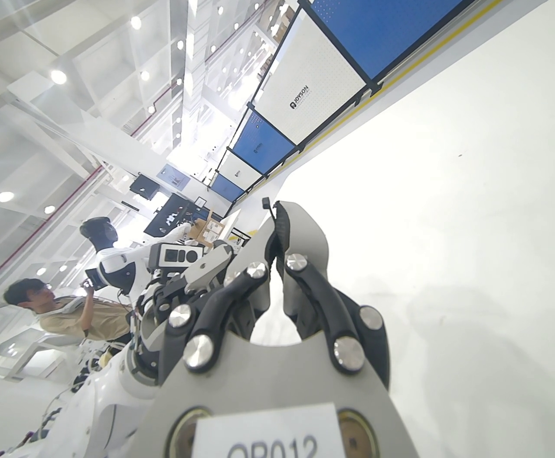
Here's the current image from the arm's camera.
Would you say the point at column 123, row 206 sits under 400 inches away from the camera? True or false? true
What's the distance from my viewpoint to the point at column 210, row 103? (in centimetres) 568.8 centimetres
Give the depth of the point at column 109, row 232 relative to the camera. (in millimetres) 1452 millimetres
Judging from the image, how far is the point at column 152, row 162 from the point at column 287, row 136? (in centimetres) 377.9 centimetres
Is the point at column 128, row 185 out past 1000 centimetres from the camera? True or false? false
